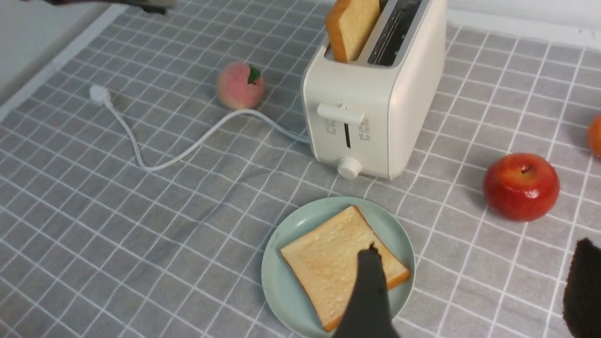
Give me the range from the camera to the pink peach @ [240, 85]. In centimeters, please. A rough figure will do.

67cm

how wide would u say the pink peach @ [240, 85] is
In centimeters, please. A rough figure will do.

8cm

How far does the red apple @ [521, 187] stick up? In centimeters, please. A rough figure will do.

7cm

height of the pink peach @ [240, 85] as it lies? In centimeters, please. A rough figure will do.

7cm

